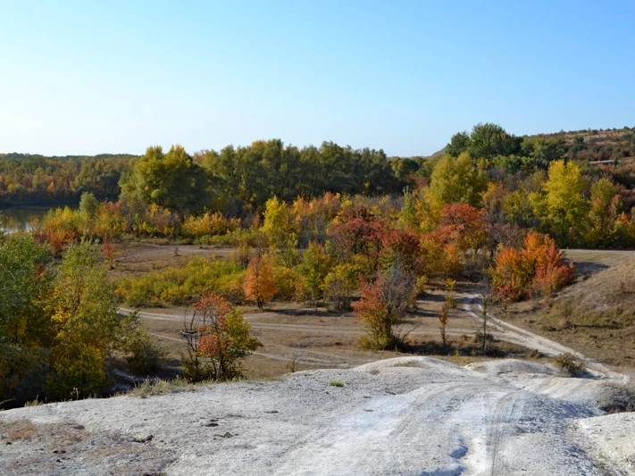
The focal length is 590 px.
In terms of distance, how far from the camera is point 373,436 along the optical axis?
13.6 meters

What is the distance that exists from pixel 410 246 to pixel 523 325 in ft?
34.3

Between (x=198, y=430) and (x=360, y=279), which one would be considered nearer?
(x=198, y=430)

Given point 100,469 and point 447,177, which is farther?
point 447,177

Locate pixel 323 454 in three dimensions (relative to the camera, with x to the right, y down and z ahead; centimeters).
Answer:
(13, 448, 1223)

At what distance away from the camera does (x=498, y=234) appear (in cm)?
5056

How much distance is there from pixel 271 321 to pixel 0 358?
21018 mm

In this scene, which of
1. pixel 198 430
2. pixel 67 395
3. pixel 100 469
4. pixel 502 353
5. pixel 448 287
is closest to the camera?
pixel 100 469

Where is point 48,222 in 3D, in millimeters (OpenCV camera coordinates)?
(-31142, -1756, 69041)

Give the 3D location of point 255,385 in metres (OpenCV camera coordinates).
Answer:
(-1.97, 4.72, 18.96)

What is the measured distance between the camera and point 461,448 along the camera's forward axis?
1281 cm

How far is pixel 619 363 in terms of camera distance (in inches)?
1126

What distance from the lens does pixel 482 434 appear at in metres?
13.9

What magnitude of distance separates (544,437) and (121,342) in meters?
19.9

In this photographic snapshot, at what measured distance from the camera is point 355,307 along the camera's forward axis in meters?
34.2

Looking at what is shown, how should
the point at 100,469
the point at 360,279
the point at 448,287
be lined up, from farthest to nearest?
the point at 448,287 → the point at 360,279 → the point at 100,469

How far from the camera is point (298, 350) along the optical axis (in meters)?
32.4

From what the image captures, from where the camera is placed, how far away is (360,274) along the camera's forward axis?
40.8 m

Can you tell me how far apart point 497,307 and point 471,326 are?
518 cm

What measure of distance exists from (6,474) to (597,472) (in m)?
11.2

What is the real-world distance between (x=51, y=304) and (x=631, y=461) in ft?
73.4

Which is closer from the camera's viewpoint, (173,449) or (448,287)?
(173,449)

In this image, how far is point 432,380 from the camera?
20.6m
